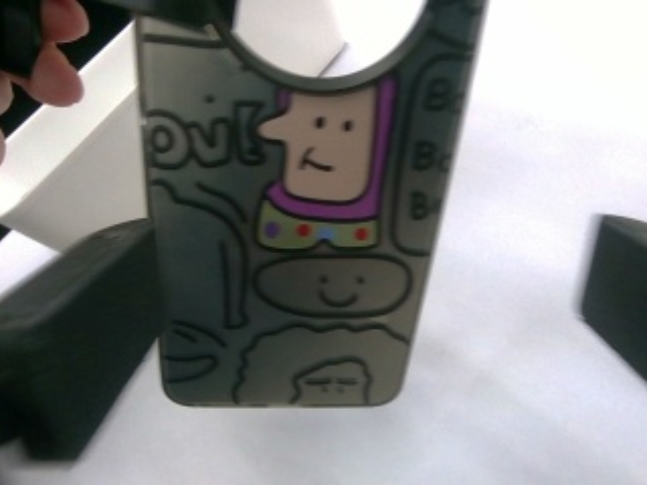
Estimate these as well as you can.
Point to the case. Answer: (318,251)
